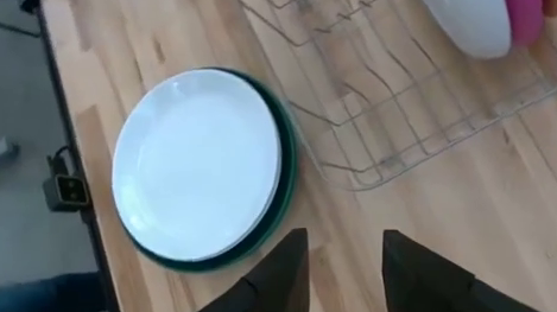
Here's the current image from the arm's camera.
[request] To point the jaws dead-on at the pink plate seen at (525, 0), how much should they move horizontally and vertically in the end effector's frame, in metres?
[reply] Move the gripper 0.152 metres right and 0.083 metres up.
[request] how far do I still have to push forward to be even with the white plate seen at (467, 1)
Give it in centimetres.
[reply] About 24.0 centimetres.
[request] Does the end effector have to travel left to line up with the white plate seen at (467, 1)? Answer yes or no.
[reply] no
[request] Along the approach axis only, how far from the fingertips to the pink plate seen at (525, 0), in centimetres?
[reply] It's 22.6 centimetres.
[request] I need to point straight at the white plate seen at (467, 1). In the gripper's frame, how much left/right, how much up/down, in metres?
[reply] Shift 0.113 metres right and 0.083 metres up.
